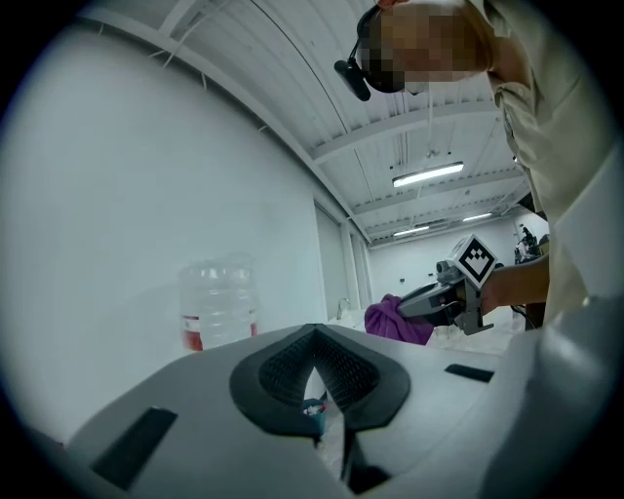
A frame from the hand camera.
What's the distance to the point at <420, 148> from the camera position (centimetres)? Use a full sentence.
The camera sees the point at <420, 148> at a depth of 173.6 centimetres.
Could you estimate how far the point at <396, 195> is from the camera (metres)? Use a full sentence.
The camera is separated from the point at <396, 195> by 3.067 metres.
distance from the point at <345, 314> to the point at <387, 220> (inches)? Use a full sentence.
distance from the point at <345, 314> to the point at <387, 220> is roughly 130.9 inches
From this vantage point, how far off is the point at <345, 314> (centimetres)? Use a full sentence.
Relative to the camera, the point at <345, 314> sits at a depth of 205.7 centimetres.
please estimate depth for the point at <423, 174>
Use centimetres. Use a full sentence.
The point at <423, 174> lies at roughly 183.1 centimetres from the camera.
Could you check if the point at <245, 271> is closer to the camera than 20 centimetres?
No.
